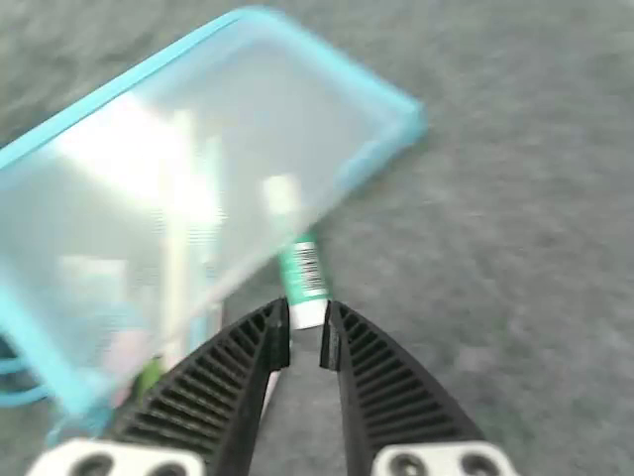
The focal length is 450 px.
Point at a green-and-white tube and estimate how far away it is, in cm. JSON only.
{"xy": [300, 273], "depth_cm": 24.4}
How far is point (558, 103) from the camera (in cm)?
33.8
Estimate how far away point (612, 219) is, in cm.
30.8
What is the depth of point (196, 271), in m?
0.234
